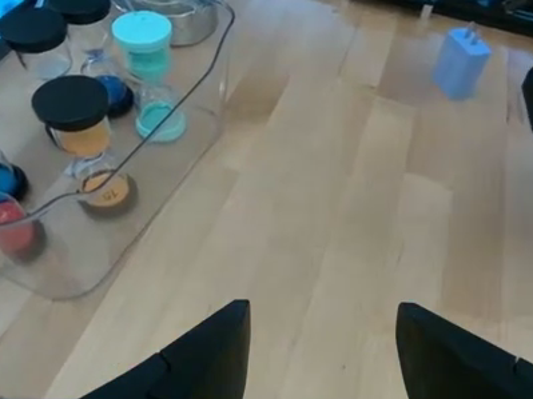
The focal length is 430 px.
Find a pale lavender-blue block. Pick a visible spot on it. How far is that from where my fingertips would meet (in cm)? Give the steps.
Where the fingertips would meet: at (321, 320), depth ~ 11.0 cm
Pale lavender-blue block: at (466, 52), depth ~ 42.7 cm
Forward = object depth - fingertip depth = 42.7 - 11.0 = 31.7 cm
Right of the fingertips ~ 17.4 cm
Down from the fingertips ~ -21.0 cm
Straight-line distance = sqrt(forward**2 + right**2 + down**2) = sqrt(31.7**2 + 17.4**2 + (-21.0)**2) = 41.8 cm
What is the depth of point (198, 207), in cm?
36.2
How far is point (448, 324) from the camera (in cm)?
9.1
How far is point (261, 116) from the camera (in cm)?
43.0
